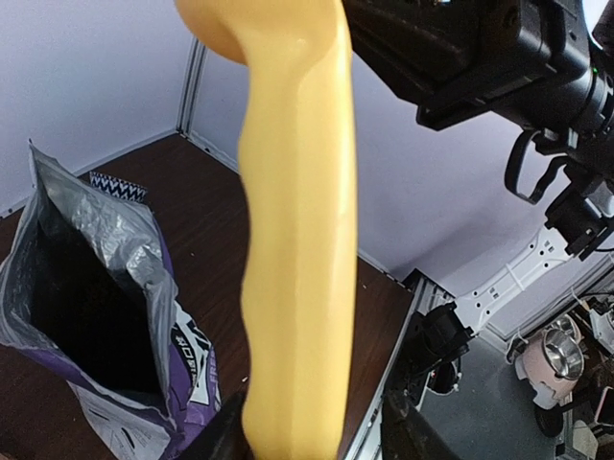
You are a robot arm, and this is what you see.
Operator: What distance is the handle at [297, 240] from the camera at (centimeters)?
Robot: 5.8
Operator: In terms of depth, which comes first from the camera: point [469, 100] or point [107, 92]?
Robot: point [469, 100]
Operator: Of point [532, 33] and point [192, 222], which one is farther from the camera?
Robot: point [192, 222]
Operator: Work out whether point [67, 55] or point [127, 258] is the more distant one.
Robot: point [67, 55]
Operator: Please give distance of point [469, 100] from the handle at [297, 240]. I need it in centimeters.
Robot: 9.2
